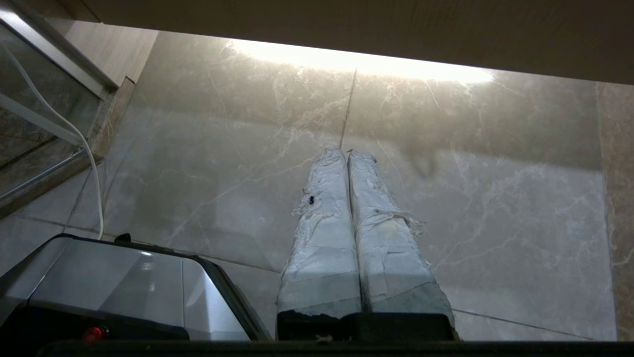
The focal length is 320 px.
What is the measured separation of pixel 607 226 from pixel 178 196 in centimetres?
90.9

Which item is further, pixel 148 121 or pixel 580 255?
pixel 148 121

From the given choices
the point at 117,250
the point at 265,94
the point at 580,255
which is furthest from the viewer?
the point at 265,94

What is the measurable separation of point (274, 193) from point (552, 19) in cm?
56.4

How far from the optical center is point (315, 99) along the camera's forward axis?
0.778 meters

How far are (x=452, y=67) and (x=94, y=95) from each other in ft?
2.893

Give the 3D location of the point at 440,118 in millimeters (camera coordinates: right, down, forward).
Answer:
(286, -143, 738)

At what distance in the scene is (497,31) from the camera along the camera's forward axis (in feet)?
1.534

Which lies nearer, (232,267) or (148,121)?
(232,267)

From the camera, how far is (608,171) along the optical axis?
0.654m

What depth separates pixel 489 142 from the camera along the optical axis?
710 millimetres

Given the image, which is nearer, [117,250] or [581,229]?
[117,250]

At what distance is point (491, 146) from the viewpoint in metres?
0.706

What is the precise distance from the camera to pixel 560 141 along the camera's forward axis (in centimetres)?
69.9

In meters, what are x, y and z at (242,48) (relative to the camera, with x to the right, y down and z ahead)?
(-0.200, -0.351, 0.845)

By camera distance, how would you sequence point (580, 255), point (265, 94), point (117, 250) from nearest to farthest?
point (117, 250)
point (580, 255)
point (265, 94)

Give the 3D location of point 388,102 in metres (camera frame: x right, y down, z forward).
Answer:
(0.170, -0.184, 0.761)

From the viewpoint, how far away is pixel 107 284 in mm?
425

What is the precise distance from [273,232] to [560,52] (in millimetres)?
594

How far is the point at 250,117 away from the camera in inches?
30.52

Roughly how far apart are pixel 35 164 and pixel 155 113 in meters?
0.294

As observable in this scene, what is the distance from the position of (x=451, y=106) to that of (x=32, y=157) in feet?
3.349

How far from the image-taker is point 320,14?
0.510 meters
